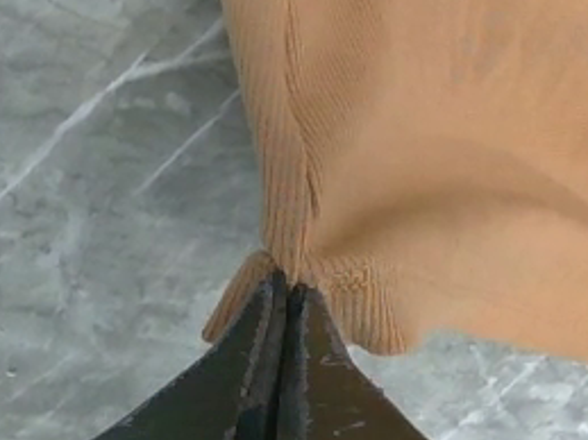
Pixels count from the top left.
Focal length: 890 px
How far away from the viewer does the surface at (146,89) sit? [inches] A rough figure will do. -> 10 inches.
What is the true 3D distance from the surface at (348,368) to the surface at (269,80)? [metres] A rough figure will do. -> 0.12 metres.
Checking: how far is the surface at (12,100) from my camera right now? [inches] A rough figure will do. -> 10 inches.
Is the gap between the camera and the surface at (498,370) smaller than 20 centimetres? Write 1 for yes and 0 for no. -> 0
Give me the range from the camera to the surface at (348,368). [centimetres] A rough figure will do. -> 10 centimetres.
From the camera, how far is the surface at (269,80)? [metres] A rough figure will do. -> 0.21 metres.
